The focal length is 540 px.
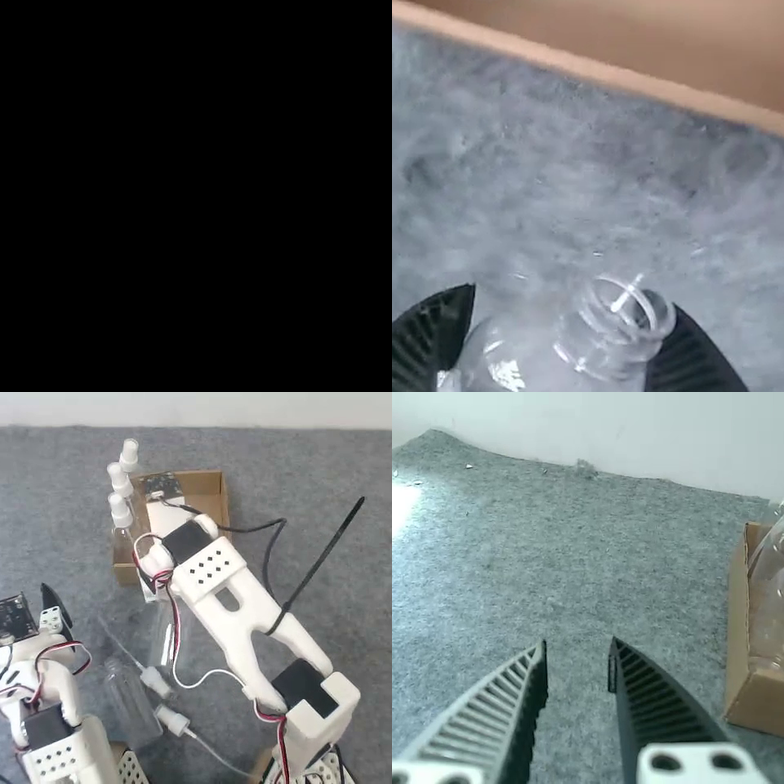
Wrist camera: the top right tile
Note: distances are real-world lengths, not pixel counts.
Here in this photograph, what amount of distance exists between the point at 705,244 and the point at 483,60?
11.5cm

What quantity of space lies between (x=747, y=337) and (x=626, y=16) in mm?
136

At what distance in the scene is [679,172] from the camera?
0.215 meters

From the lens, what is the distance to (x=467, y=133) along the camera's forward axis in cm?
21.6

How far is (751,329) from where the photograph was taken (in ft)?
0.733

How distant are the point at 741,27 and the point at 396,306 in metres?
0.179

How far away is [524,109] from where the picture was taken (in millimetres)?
214

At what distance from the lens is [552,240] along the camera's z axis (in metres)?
0.220

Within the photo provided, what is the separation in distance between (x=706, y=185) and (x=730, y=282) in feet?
0.133

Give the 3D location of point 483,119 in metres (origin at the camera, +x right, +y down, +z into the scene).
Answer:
(-0.042, -0.031, 0.215)

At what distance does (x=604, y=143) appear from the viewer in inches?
8.43

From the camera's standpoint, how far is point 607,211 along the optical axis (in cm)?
21.7

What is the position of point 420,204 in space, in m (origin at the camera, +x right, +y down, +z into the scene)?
(-0.069, 0.003, 0.218)

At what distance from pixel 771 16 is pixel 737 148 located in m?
0.050

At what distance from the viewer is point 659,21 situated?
21.4 cm

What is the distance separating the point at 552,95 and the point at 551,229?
5.4 centimetres

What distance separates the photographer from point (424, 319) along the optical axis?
111 mm

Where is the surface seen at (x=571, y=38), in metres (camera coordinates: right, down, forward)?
(-0.007, -0.061, 0.213)
